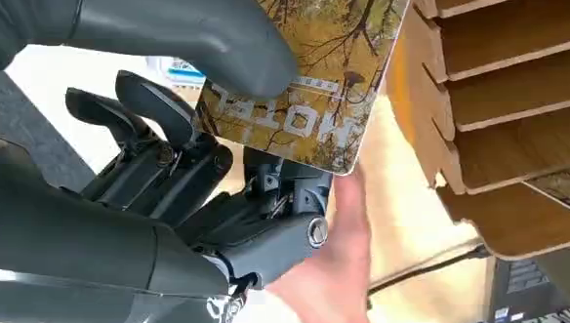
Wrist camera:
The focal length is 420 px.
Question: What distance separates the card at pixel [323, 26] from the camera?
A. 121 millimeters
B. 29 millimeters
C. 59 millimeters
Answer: A

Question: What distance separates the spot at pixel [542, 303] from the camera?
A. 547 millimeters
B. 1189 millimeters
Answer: A

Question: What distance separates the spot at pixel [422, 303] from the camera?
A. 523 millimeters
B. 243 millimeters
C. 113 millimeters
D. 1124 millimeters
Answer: A

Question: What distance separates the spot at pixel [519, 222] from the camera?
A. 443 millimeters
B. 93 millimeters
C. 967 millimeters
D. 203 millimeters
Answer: D

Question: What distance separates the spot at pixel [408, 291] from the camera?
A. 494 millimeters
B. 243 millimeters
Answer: A

